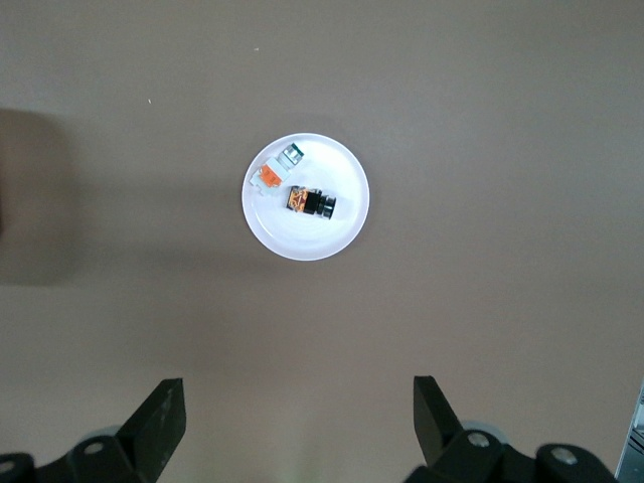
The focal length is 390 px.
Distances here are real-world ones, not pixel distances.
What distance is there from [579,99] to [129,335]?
77.1 cm

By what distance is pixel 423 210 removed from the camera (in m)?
0.589

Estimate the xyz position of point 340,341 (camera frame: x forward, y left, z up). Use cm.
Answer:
(62.8, -2.6, -15.9)

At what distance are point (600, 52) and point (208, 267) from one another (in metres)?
0.649

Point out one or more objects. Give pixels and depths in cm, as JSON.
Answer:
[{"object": "white plate", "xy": [302, 242], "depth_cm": 58.9}]

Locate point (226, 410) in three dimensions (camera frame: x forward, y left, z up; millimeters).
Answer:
(647, 163, -279)

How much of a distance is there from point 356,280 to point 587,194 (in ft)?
1.237

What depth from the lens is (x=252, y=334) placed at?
0.621 m

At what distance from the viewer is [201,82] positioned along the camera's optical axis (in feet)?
1.775

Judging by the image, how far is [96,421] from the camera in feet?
2.111

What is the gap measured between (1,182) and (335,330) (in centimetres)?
54.1

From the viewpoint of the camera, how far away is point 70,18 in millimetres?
519

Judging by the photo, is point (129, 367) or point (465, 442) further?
point (129, 367)

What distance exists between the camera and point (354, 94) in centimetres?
55.2

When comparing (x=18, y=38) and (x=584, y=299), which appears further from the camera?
(x=584, y=299)

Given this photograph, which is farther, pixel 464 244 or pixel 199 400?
pixel 199 400

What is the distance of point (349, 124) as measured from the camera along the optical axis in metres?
0.560

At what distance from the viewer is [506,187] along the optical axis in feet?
1.921
